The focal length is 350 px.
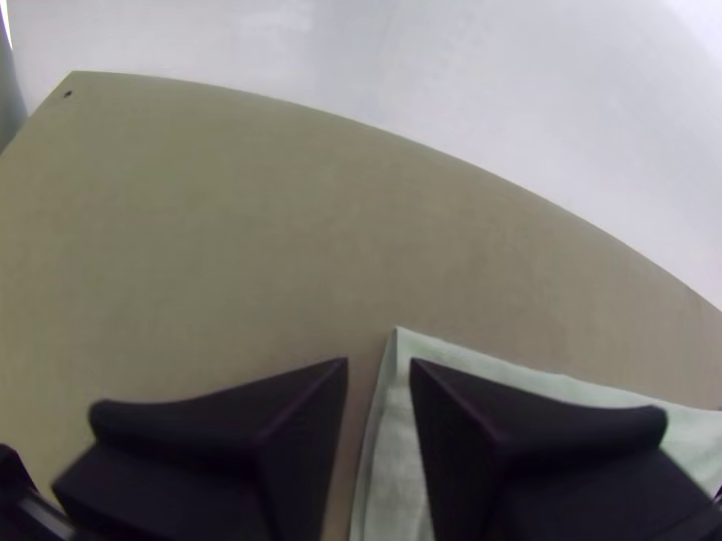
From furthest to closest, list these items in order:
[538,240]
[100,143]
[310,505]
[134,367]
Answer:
[538,240] > [100,143] > [134,367] > [310,505]

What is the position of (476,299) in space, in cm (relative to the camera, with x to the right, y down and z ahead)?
(5.5, 1.4, 15.9)

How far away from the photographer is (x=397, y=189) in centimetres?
17.5

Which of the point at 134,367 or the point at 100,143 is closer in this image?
the point at 134,367

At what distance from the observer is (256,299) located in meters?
0.133

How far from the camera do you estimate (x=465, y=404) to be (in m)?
0.062

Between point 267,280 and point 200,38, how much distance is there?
0.904 feet

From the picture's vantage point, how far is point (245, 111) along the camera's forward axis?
0.174m

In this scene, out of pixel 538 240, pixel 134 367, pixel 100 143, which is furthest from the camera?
pixel 538 240

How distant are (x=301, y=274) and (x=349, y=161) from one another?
0.069 metres

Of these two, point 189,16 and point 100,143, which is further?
point 189,16

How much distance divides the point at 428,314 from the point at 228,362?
8.6 cm

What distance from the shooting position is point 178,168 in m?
0.148

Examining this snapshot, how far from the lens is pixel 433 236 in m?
0.168

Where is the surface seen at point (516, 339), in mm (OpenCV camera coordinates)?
(76, 34, 155)

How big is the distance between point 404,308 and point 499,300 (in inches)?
2.06

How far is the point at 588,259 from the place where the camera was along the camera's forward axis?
0.195 meters

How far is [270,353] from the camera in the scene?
0.412 ft

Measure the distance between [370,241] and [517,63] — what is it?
21.6 cm

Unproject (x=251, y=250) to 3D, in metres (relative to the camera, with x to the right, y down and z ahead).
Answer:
(-0.046, -0.008, 0.141)

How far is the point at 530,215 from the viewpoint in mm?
195

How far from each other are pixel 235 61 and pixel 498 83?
0.797 ft

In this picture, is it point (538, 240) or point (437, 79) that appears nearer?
point (538, 240)
